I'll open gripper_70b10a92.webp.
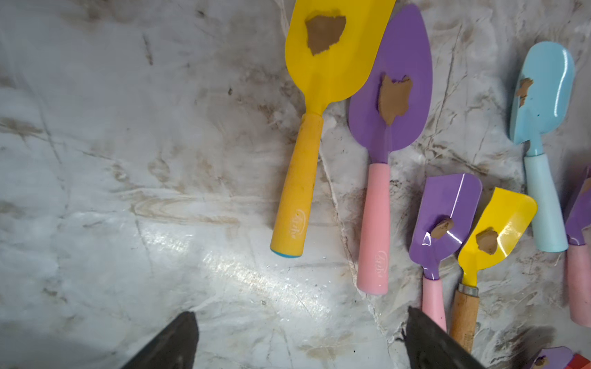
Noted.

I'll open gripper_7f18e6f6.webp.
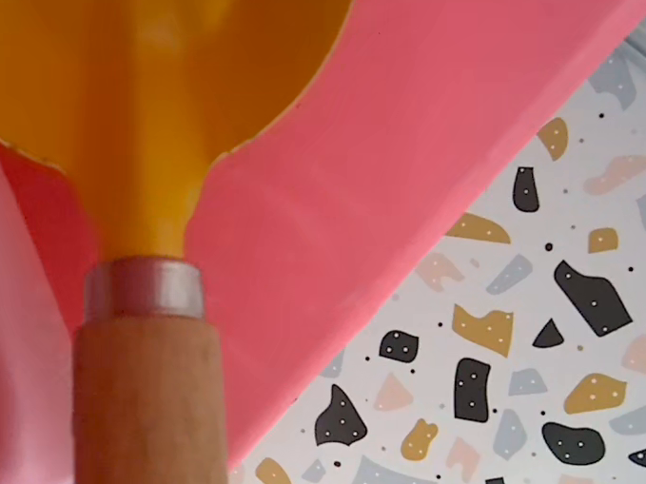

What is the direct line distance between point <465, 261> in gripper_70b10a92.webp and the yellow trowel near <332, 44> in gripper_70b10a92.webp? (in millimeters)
244
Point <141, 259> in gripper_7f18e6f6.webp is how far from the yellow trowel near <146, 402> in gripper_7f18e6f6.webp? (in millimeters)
19
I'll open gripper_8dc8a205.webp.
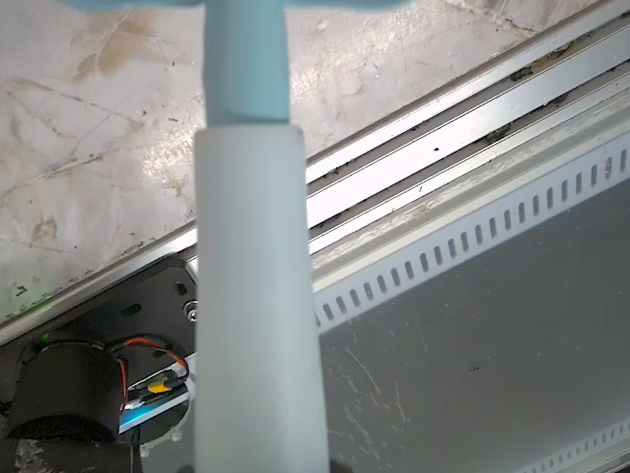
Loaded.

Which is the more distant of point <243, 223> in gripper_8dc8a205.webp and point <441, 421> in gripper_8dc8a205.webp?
point <441, 421> in gripper_8dc8a205.webp
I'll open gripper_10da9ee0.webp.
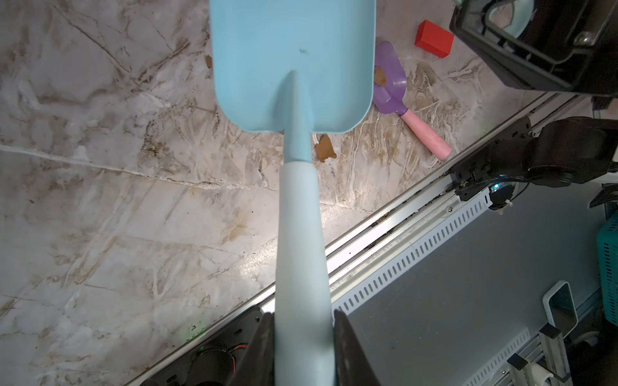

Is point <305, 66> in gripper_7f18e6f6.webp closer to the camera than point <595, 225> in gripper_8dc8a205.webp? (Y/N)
Y
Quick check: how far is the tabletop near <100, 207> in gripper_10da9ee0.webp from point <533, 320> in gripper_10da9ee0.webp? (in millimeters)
906
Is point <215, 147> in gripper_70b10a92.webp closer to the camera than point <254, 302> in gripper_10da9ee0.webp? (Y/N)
Y
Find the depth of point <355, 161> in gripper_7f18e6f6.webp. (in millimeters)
130
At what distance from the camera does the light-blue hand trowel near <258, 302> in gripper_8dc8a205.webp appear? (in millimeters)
66
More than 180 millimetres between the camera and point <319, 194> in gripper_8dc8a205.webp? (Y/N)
Y
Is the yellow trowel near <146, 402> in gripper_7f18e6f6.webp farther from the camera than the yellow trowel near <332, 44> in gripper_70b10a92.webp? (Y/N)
N
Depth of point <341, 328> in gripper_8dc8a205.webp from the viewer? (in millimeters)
353
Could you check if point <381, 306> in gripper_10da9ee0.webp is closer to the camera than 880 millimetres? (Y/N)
Y
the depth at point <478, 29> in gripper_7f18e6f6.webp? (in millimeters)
121
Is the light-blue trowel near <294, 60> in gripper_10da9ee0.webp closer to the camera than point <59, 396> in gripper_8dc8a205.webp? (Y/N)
Y
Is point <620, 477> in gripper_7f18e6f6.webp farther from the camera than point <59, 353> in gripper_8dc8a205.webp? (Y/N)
Y
